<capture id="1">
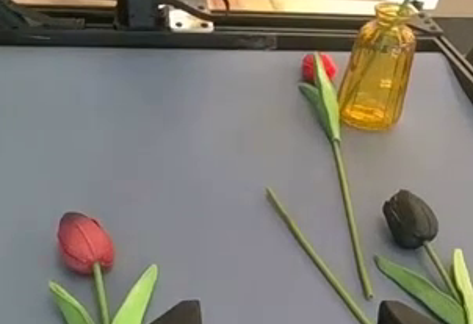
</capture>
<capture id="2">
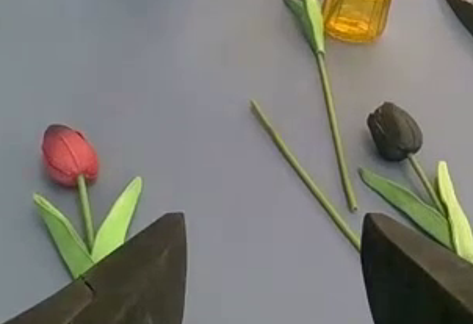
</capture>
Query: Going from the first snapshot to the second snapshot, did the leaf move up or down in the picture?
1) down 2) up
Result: 2)
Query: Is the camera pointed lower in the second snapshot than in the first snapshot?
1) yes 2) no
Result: 1)
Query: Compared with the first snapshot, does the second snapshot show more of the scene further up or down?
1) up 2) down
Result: 2)
